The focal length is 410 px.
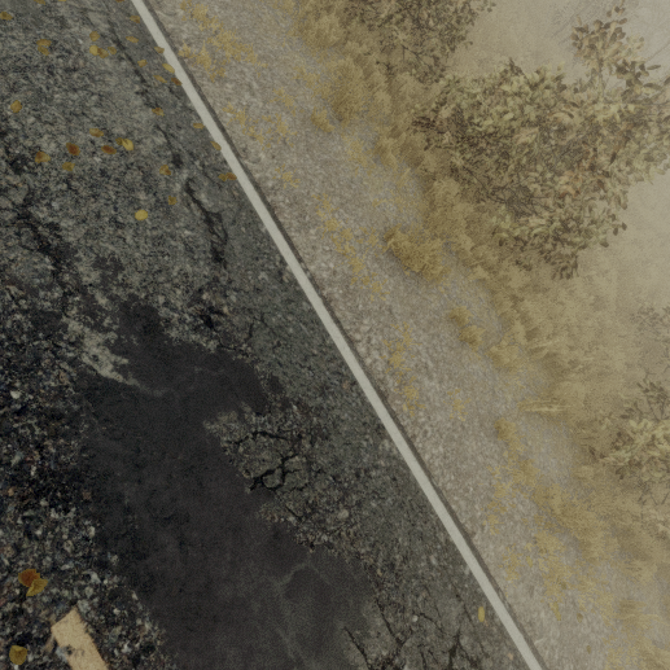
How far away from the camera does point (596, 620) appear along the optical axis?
21.6 ft

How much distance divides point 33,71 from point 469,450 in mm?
7161

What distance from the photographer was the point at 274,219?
5399mm

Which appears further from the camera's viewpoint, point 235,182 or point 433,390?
point 433,390

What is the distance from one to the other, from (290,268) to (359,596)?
3.75 metres

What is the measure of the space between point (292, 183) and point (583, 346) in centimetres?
663

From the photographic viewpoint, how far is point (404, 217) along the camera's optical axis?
702cm

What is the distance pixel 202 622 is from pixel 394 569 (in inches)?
84.3

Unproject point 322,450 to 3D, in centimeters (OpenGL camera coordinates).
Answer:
(-16, -128, -474)

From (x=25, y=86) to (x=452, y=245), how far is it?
6359 mm

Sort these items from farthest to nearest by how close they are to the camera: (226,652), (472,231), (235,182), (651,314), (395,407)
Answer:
1. (651,314)
2. (472,231)
3. (395,407)
4. (235,182)
5. (226,652)

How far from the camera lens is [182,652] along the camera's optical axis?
3494 millimetres

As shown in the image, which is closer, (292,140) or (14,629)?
(14,629)

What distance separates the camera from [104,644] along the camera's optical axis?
3.24 m

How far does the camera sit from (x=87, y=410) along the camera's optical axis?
141 inches

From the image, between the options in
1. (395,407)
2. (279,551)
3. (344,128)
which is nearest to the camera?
(279,551)

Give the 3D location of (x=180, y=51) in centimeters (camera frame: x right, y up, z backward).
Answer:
(-211, 388, -537)

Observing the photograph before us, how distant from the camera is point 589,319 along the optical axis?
914cm

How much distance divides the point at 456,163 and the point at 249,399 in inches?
206

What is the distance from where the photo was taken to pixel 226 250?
4814 millimetres

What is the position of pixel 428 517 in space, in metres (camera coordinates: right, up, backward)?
(1.13, -2.23, -5.29)

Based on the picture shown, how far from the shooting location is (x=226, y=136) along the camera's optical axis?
5396 millimetres

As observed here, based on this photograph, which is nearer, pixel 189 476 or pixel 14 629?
pixel 14 629
